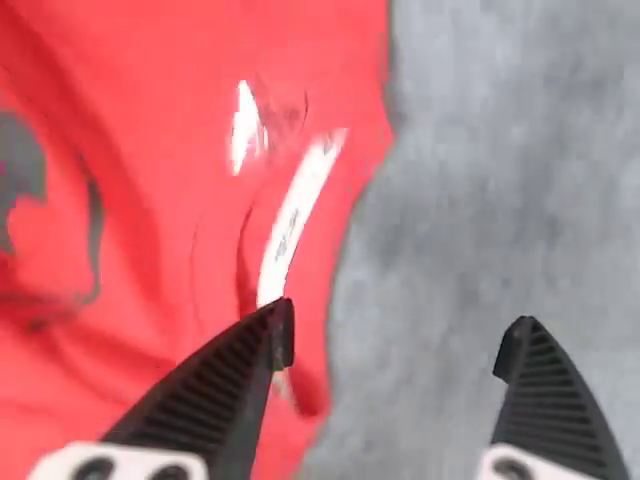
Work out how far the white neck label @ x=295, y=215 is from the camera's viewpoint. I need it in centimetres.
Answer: Roughly 18.7 centimetres.
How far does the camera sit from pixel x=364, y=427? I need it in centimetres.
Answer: Depth: 21.2 centimetres.
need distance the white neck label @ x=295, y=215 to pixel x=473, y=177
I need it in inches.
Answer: I'd say 3.0 inches.
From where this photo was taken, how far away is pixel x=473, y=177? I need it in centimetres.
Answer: Looks like 18.9 centimetres.
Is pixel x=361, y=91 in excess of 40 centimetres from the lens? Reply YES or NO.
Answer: NO
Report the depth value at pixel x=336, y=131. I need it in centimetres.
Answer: I'd say 18.1 centimetres.
